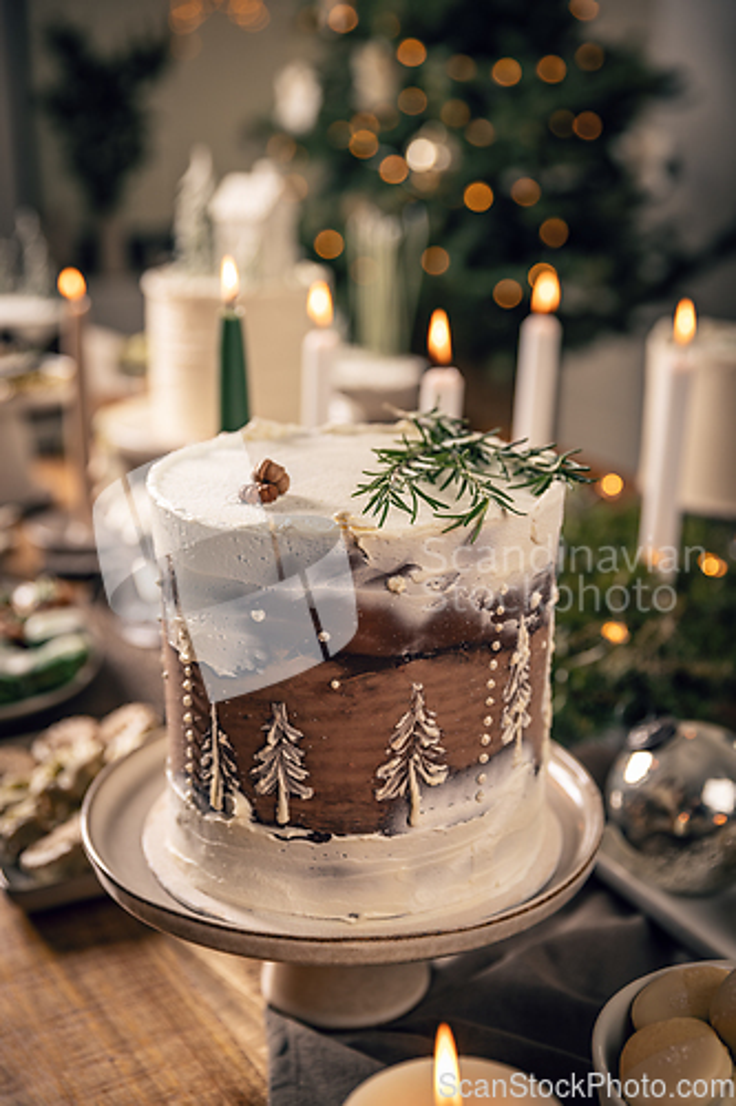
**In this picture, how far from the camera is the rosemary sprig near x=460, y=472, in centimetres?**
Around 62.7cm.

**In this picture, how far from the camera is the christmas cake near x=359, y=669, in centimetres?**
Around 59.5cm.

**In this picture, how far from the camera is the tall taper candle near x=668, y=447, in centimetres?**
Around 89.2cm.

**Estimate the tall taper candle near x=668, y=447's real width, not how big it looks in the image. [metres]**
About 0.021m across.

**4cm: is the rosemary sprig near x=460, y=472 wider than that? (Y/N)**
Y

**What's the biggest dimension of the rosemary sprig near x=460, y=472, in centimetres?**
It's about 9.9cm long.

